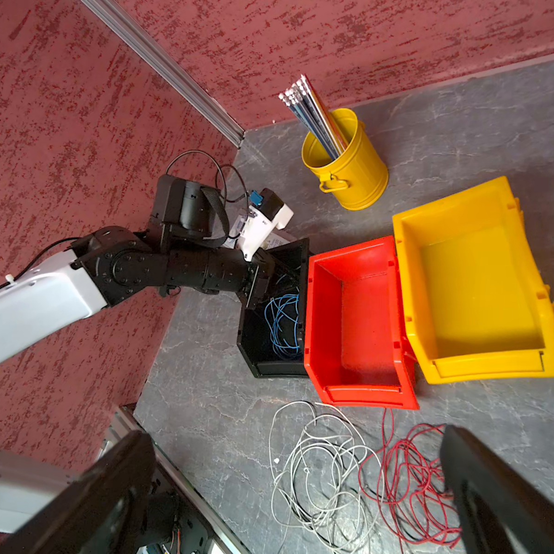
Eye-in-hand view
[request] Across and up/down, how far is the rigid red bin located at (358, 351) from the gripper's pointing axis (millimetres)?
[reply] 89 mm right; 197 mm down
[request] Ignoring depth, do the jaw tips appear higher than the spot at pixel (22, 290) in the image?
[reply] no
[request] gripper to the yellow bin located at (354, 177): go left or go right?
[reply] right
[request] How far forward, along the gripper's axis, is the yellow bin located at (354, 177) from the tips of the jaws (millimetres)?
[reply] 401 mm
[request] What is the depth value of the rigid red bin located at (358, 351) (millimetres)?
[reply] 431 mm
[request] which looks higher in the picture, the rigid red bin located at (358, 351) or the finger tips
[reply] the rigid red bin located at (358, 351)
